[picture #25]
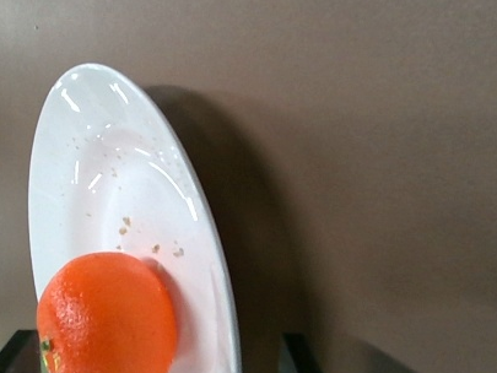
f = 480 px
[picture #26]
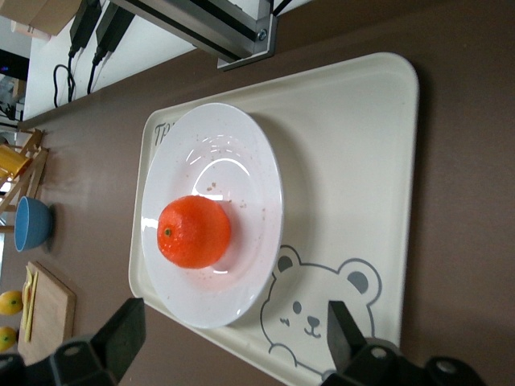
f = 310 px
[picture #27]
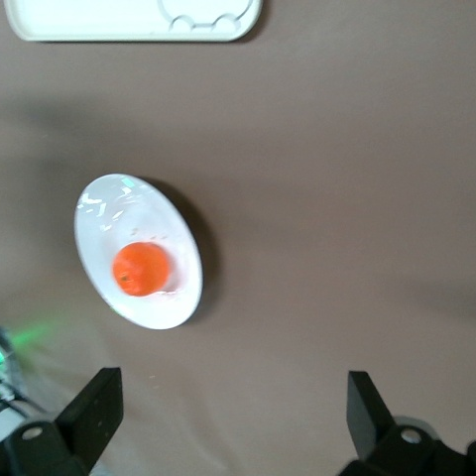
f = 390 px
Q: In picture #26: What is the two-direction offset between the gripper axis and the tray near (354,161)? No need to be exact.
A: Needs 87 millimeters right and 76 millimeters up to point at the tray near (354,161).
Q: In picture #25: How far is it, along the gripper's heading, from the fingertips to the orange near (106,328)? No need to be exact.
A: Approx. 43 millimeters.
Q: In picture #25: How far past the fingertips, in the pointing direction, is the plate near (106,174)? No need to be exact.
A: Something like 119 millimeters.
